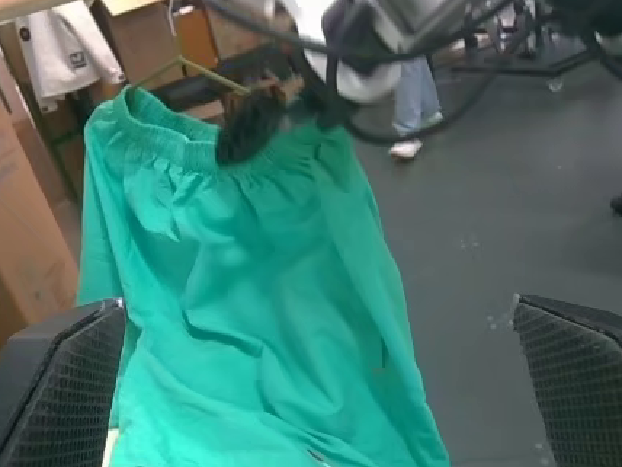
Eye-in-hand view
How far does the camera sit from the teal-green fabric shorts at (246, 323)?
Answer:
about 0.390 m
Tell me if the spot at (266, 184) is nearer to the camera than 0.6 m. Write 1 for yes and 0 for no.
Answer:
1
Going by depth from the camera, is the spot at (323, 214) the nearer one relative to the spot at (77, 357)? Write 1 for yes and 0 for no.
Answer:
0
